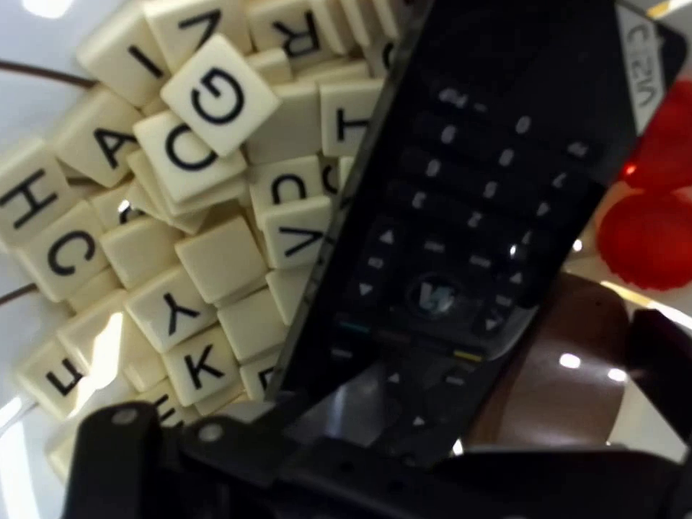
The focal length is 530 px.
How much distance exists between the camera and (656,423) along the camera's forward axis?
16.4 centimetres

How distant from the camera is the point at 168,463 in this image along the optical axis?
93 millimetres

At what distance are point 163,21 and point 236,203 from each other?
0.045 metres

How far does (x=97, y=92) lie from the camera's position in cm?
11.6

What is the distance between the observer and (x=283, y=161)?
0.431ft

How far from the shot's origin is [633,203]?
154mm

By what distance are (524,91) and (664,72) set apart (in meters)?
0.031

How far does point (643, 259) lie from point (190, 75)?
0.136m

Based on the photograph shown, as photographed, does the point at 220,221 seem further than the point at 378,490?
Yes

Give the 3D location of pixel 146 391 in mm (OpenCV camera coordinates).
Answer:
(-54, 36, 150)

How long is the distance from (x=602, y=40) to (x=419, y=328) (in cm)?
7.3

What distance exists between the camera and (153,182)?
12.7cm

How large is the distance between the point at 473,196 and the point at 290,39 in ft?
0.176

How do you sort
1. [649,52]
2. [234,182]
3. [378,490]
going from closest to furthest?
[378,490]
[649,52]
[234,182]

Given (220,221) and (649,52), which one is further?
(220,221)

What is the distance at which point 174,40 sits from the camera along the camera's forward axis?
0.371ft

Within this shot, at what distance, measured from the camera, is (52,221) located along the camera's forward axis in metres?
0.125

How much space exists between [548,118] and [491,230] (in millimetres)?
27

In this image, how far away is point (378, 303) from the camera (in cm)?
12.2

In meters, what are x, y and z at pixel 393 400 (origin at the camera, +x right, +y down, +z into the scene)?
(0.012, 0.036, 0.134)

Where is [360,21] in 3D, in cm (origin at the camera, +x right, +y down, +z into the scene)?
(0.3, -5.2, 11.6)

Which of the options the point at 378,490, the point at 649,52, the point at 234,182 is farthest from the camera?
the point at 234,182

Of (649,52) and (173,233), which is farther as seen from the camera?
(173,233)
